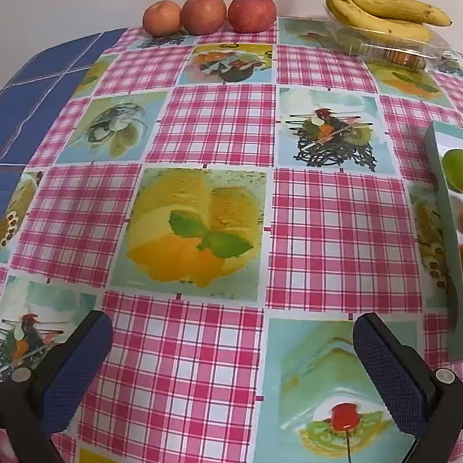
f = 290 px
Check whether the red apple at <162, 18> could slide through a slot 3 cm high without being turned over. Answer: No
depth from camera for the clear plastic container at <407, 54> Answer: 30.1 cm
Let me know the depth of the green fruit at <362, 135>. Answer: 26.5 cm
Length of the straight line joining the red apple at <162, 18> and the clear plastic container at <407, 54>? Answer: 38.7 cm
